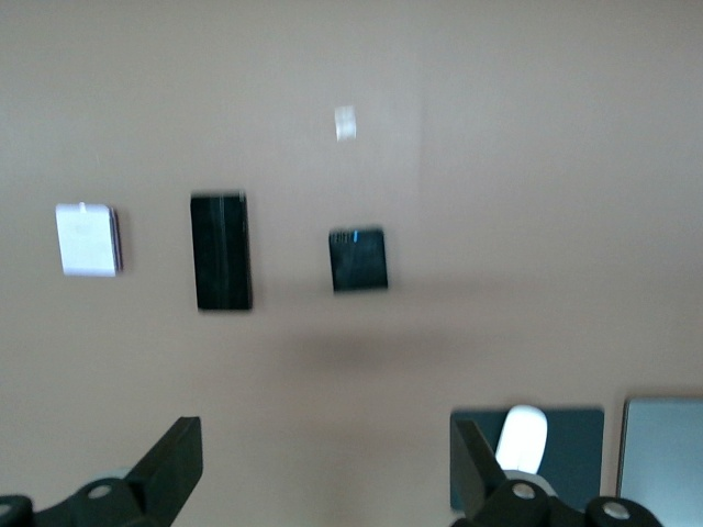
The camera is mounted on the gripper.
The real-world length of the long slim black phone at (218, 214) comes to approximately 0.150m.
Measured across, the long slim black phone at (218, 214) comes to 0.074m.
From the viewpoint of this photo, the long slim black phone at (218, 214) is 0.542m away.
